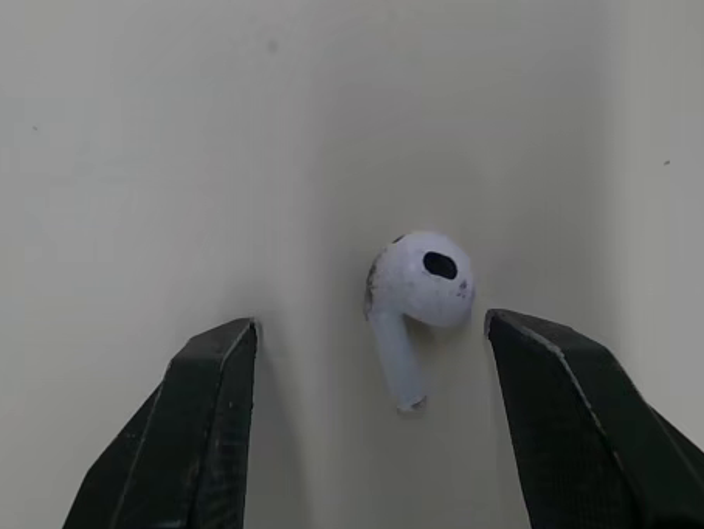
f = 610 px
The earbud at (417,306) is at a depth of 98 mm.
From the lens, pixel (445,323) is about 100 mm away.
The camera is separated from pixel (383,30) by 101 mm.
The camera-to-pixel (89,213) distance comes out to 100 mm.
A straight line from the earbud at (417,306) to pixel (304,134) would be 34 mm long.
